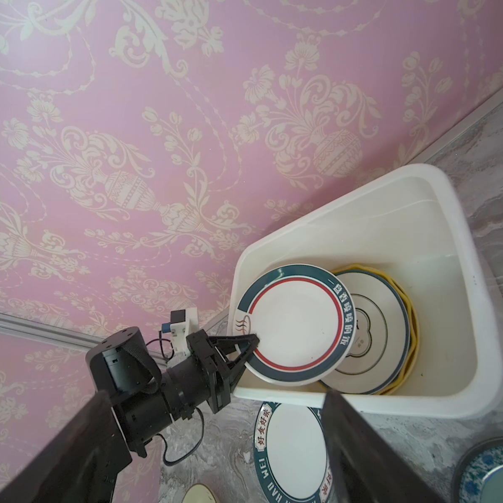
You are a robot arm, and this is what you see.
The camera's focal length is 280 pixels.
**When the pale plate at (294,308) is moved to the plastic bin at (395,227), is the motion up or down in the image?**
up

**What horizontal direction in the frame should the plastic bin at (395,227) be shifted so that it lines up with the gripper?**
left

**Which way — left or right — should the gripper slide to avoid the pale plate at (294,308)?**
left

